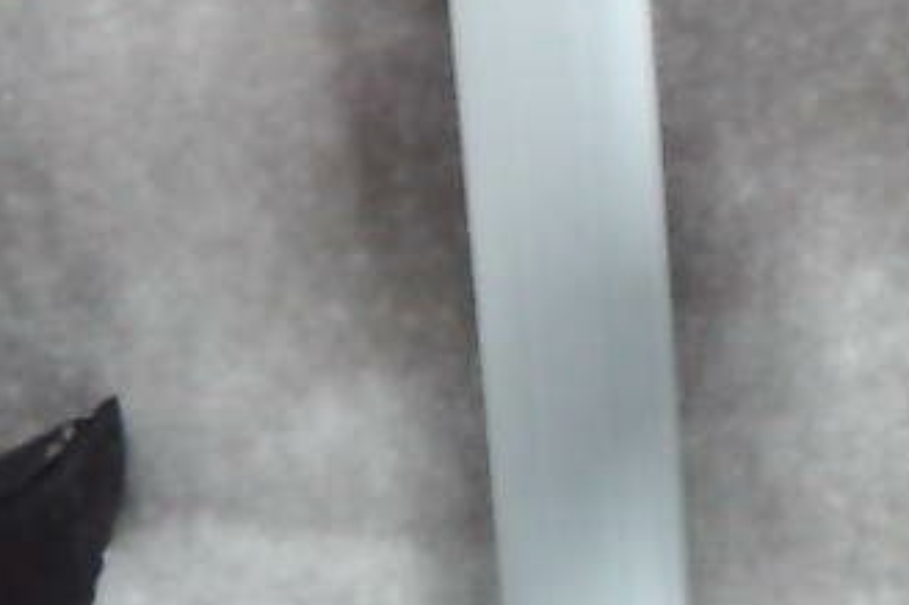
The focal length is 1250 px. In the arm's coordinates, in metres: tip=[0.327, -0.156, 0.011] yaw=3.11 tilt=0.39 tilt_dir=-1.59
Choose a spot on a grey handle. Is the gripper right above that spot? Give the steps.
Grey handle: at (559, 216)
Going straight down, the gripper lands at: (550, 442)
Gap right in the picture ≈ 0.001 m
Gap up in the picture ≈ 0.023 m
Picture right, in the arm's axes = (cos(yaw), sin(yaw)) = (cos(3.11), sin(3.11)) = (-1.000, 0.032)
Picture up, in the arm's axes = (-sin(yaw), cos(yaw)) = (-0.032, -1.000)
Move = gap right × picture right + gap up × picture up = 0.001 × (-1.000, 0.032) + 0.023 × (-0.032, -1.000) = (-0.002, -0.023) m
Goal = tip + move = (0.327, -0.156) + (-0.002, -0.023) = (0.325, -0.179) m
Length of the move = √((-0.002)² + (-0.023)²) = 0.023 m
Lined up (within 0.02 m)? 0.023 ≥ 0.02, so no
